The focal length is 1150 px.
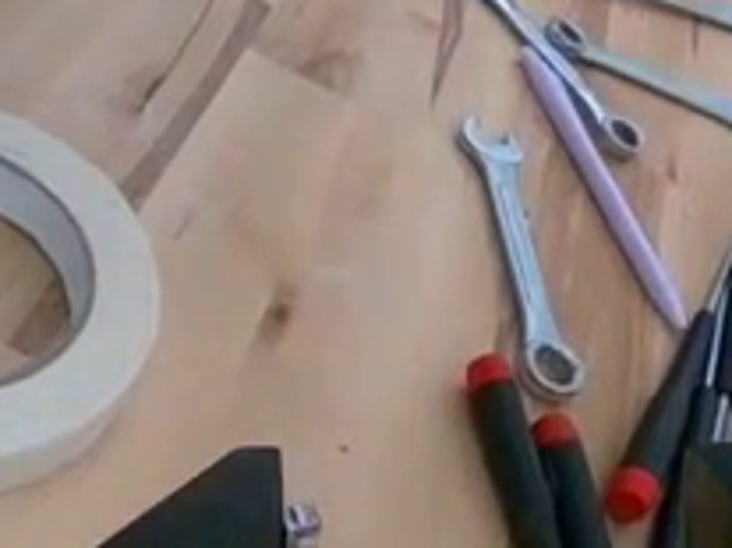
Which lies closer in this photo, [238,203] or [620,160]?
[238,203]

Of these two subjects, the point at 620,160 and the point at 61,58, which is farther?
the point at 620,160

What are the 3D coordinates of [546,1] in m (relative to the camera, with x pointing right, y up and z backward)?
(0.084, 0.126, -0.534)

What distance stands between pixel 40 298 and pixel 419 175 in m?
0.154

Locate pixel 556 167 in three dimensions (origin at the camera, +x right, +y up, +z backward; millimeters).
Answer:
(75, 41, -449)

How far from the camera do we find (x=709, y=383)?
389 mm

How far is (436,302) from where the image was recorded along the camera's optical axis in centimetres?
36.9

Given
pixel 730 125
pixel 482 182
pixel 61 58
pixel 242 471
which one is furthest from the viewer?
pixel 730 125

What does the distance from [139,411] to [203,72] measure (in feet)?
0.474

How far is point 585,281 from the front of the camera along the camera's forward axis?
409 millimetres

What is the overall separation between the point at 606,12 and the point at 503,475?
303 mm

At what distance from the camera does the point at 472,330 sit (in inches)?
14.45

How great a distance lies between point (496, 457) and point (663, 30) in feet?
1.026

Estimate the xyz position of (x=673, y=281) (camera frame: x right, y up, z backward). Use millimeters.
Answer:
(113, -3, -421)

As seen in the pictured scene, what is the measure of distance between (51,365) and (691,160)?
317 millimetres

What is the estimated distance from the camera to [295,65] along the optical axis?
1.381ft

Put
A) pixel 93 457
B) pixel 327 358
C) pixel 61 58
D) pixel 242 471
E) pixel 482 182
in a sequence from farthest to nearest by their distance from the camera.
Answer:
pixel 482 182 → pixel 61 58 → pixel 327 358 → pixel 93 457 → pixel 242 471

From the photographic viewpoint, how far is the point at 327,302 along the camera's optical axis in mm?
349

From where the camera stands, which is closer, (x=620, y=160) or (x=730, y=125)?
(x=620, y=160)

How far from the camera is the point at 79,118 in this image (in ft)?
1.167

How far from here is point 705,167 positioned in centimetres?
49.6

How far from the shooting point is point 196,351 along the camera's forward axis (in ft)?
1.037

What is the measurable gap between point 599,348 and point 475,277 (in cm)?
4.9
